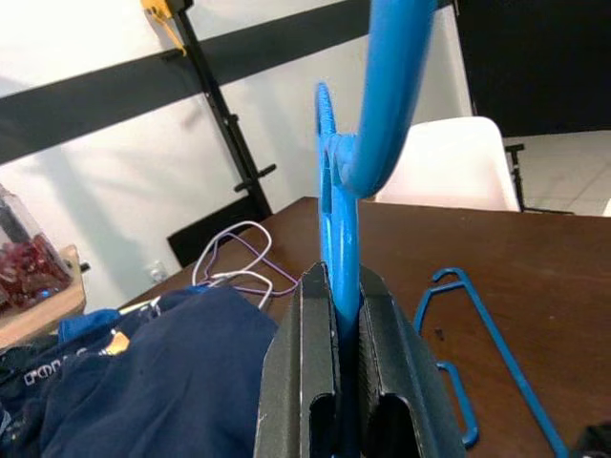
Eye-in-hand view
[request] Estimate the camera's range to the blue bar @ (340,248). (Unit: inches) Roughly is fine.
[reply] 3 inches
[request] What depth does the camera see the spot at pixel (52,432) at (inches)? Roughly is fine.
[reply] 10 inches
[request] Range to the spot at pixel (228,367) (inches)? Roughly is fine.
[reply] 9 inches
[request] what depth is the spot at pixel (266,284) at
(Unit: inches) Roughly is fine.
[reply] 23 inches
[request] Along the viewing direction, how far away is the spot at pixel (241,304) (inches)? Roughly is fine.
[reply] 12 inches
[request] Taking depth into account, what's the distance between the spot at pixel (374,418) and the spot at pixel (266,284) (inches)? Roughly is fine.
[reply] 21 inches
